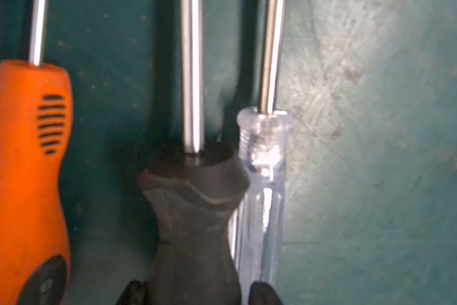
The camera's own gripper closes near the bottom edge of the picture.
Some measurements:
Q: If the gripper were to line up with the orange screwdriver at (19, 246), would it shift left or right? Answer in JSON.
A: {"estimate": "left"}
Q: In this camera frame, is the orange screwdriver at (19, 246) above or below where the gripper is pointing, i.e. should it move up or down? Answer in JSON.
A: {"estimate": "up"}
